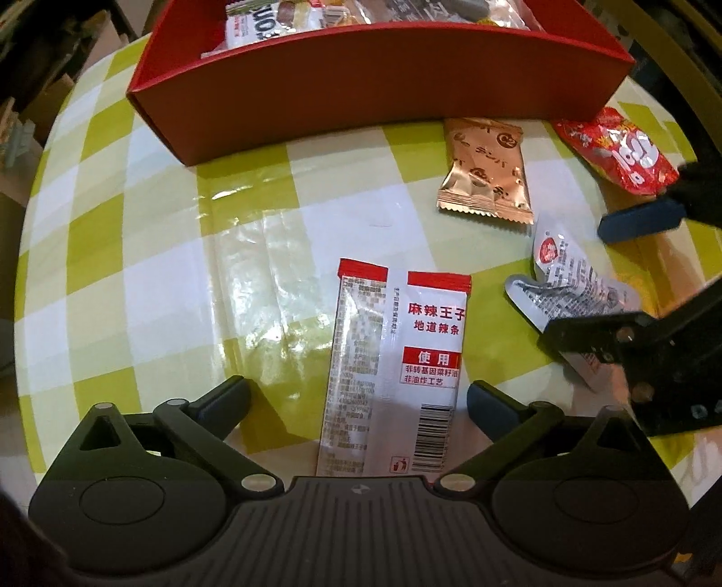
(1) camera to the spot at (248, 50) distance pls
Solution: roughly 10.7 centimetres
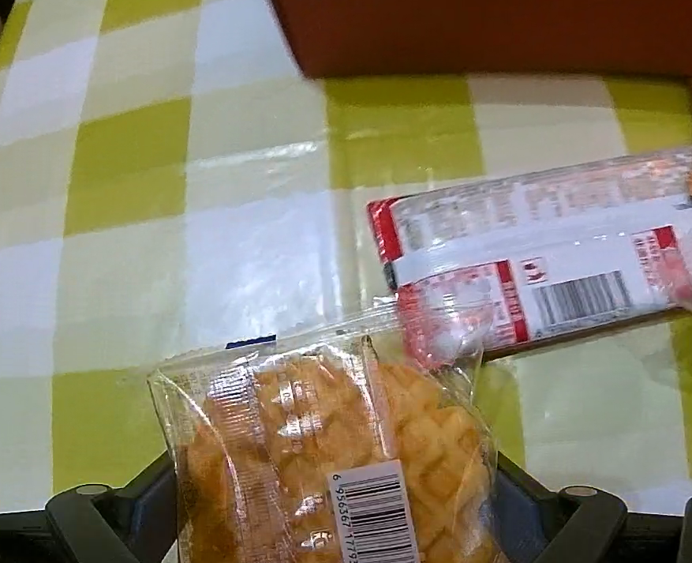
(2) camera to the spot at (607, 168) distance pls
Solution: roughly 19.1 centimetres
